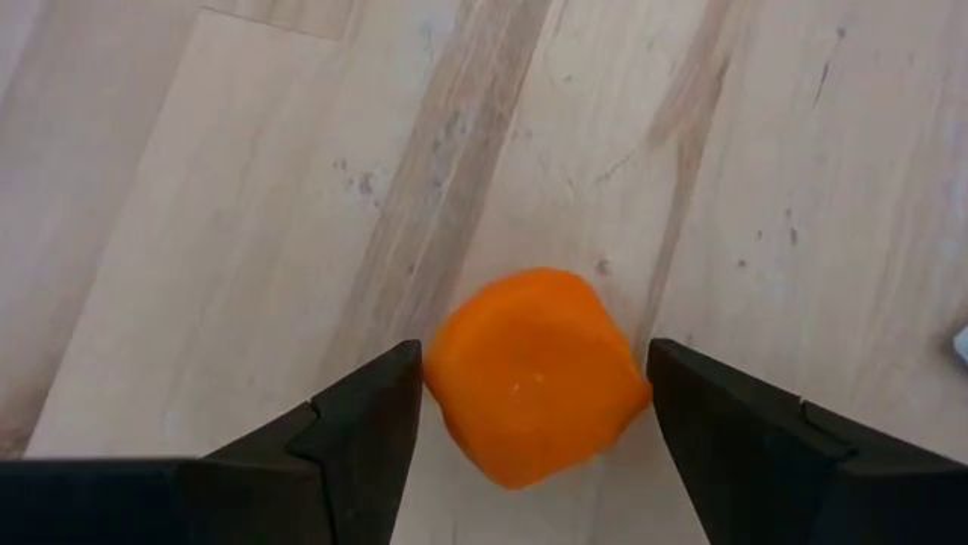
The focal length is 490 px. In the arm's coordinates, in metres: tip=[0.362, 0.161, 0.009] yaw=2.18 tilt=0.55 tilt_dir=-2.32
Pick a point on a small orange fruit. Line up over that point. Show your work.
Small orange fruit: at (530, 370)
Where the gripper would land: (533, 357)
Error right in the image ≈ 0.000 m
Error up in the image ≈ -0.001 m
Image right, in the arm's axes = (cos(yaw), sin(yaw)) = (cos(2.18), sin(2.18)) = (-0.572, 0.820)
Image up, in the arm's axes = (-sin(yaw), cos(yaw)) = (-0.820, -0.572)
Move = error right × image right + error up × image up = 0.000 × (-0.572, 0.820) + (-0.001) × (-0.820, -0.572) = (0.001, 0.001) m
New position = tip + move = (0.362, 0.161) + (0.001, 0.001) = (0.363, 0.162) m
Length of the move = √(0.001² + 0.001²) = 0.001 m
Lined up before moving (within 0.02 m)? 0.001 < 0.02, so yes
